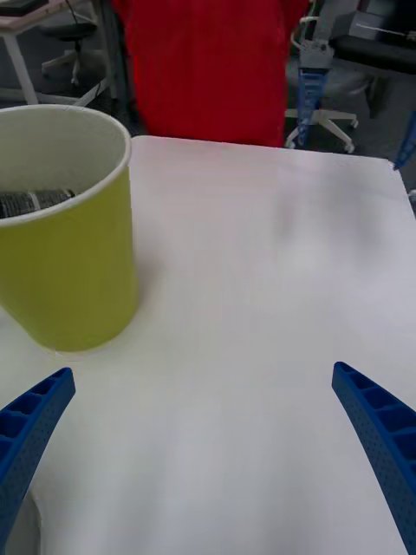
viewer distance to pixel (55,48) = 3255 mm
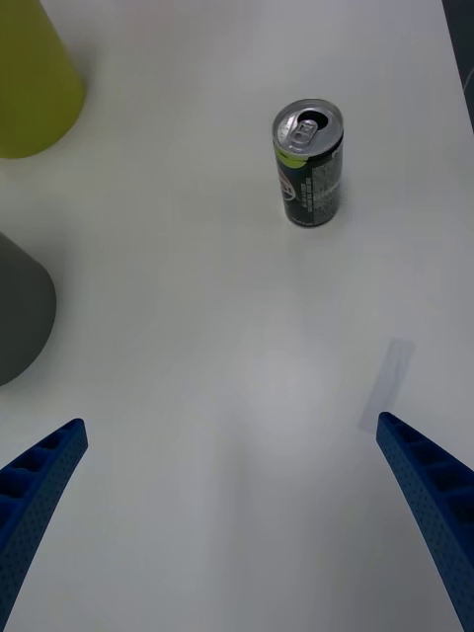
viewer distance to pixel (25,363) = 379 mm
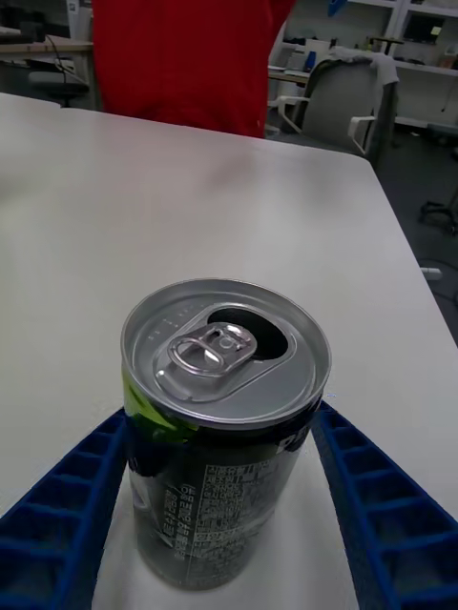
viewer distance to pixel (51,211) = 366 mm
